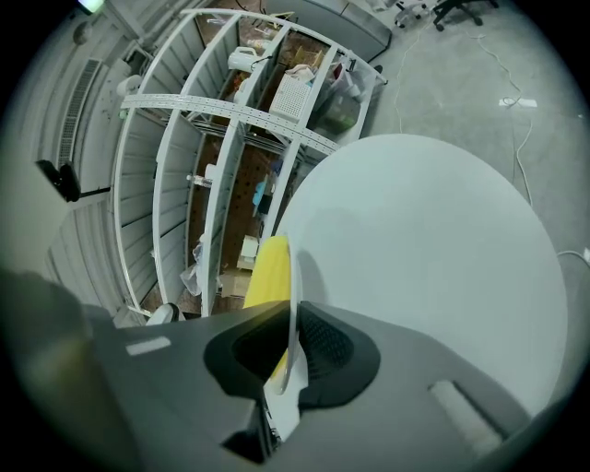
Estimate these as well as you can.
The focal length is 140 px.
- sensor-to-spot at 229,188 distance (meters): 1.26
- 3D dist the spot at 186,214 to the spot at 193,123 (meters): 0.89
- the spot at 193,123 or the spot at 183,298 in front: spot at 193,123
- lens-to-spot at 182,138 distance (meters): 0.73
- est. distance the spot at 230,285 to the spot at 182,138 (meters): 1.23
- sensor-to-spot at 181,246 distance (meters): 1.27
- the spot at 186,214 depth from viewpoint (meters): 1.25
